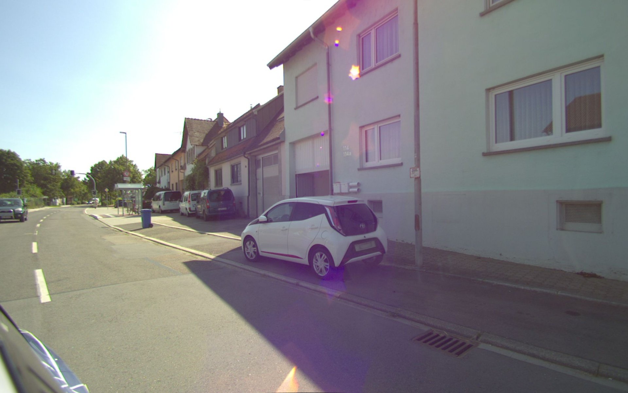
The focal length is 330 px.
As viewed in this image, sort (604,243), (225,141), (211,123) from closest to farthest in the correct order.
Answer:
(604,243)
(225,141)
(211,123)

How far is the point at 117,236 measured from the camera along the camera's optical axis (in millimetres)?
11634

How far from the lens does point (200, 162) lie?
94.1 feet

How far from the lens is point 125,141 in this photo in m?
34.1

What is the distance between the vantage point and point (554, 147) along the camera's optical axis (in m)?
5.79

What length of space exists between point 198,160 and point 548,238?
26669 mm

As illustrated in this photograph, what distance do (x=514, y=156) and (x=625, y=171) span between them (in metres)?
1.66

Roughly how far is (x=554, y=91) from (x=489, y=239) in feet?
9.68

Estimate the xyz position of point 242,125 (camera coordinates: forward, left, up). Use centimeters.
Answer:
(2372, 484, 495)

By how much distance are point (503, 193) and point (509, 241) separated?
3.06 feet

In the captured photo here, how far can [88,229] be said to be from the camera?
14.4 m

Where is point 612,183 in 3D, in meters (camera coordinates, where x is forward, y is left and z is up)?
(5.11, -4.75, 0.19)

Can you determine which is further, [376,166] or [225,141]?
[225,141]

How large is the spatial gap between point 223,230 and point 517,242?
9.23 m

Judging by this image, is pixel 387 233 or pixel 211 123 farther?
pixel 211 123

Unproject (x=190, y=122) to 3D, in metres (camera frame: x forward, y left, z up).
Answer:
(33.33, 12.15, 7.18)

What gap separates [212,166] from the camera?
87.2 ft

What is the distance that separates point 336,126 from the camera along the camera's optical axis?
11.4 meters

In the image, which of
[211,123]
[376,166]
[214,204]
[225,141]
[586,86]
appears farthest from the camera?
[211,123]

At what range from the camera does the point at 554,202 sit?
579 centimetres

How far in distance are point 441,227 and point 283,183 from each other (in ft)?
28.5

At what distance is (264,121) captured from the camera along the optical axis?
19.4 m

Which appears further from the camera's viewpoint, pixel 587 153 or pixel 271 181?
pixel 271 181
